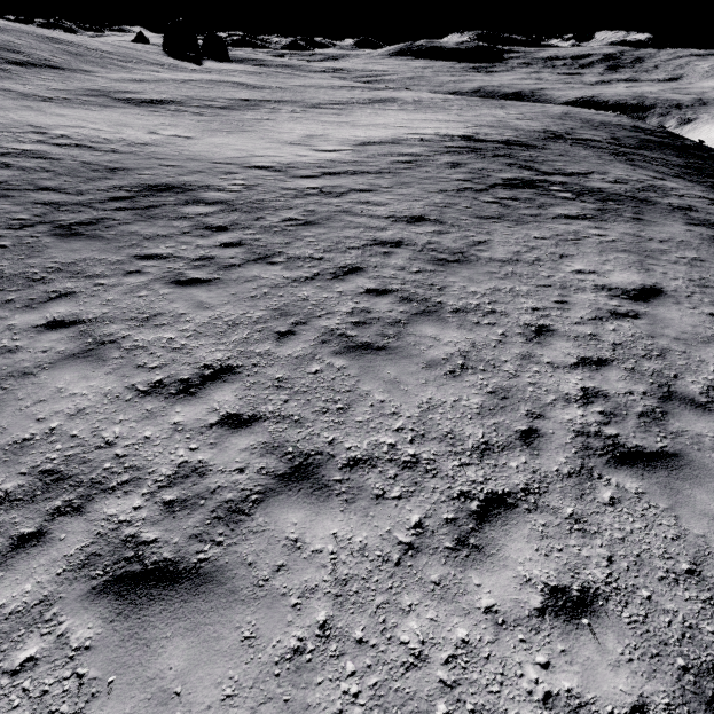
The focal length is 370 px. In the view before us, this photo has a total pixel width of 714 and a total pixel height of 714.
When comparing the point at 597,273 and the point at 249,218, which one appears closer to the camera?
the point at 597,273

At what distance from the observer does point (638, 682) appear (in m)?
3.04

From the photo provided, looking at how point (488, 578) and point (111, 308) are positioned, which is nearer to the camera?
point (488, 578)

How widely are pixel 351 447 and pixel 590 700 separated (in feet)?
9.93

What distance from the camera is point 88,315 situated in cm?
656

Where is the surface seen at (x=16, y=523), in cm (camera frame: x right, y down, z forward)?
(-349, 170, 373)

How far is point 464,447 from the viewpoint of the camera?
4768 mm

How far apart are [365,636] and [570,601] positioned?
1.95 m

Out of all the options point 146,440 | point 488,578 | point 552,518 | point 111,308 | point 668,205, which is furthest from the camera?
point 668,205

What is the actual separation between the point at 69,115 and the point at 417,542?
2794 cm

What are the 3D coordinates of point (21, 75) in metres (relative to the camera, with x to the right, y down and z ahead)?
(-25.92, -21.77, 27.89)

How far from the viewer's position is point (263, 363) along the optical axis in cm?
579

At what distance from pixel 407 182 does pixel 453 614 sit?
14374 millimetres

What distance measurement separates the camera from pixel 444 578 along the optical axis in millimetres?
3558

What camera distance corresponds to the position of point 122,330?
6.27 meters

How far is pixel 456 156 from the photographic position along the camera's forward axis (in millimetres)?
18708

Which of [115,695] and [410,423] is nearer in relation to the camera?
[115,695]

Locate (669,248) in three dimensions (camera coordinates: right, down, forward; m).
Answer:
(9.50, -3.31, 11.23)

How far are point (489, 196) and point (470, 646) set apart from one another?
1408 centimetres

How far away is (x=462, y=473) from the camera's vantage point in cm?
446

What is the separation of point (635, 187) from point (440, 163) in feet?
31.2

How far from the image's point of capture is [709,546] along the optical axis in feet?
13.0

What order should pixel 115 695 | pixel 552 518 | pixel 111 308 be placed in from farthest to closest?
pixel 111 308 > pixel 552 518 > pixel 115 695
